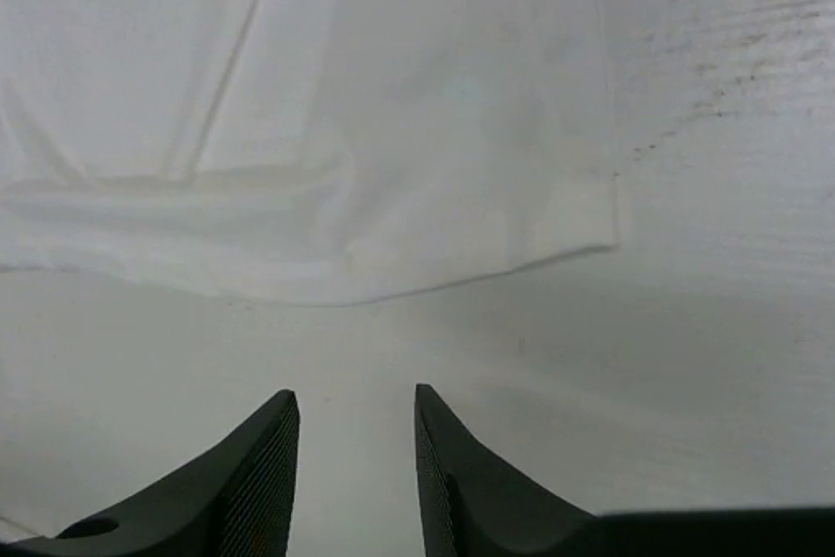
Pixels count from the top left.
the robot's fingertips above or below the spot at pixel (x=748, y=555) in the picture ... above
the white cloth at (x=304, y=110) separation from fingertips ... 129 millimeters
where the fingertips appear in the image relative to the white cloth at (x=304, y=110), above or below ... below
